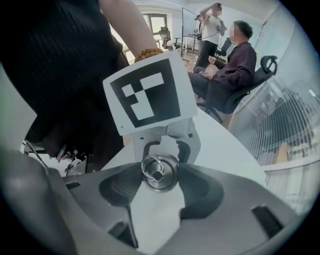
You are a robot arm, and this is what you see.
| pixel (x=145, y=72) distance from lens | 0.06 meters |
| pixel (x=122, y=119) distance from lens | 0.09 meters |
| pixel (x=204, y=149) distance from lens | 0.23 meters |
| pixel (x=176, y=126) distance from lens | 0.10 meters |
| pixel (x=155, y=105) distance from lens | 0.08 meters |
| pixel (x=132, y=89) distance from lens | 0.07 meters |
